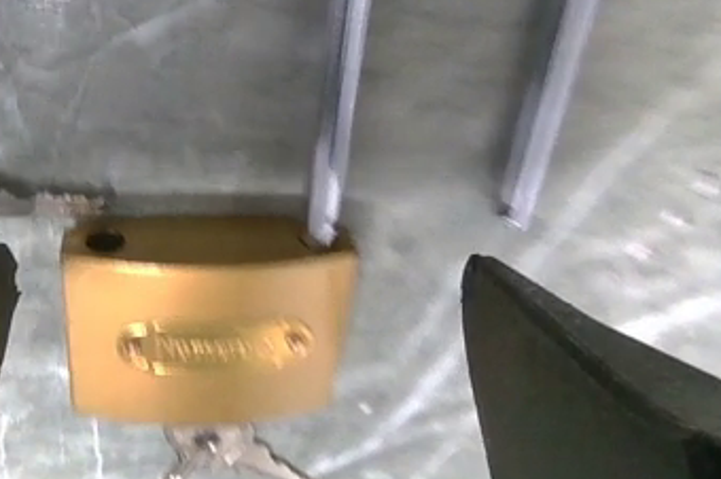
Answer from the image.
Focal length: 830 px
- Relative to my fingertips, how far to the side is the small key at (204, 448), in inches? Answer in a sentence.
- The horizontal offset in the image from the tool tip to the small key at (204, 448) is 0.4 inches to the left.
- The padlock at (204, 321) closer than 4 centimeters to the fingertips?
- yes
